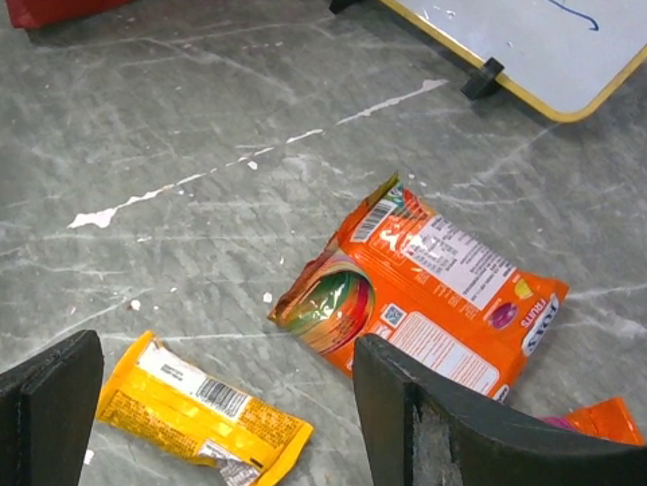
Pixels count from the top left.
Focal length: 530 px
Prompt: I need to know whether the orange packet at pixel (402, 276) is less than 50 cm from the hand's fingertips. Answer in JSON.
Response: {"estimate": true}

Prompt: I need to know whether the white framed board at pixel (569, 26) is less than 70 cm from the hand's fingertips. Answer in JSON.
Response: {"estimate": true}

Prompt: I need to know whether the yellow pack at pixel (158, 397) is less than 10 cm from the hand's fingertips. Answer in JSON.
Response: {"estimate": false}

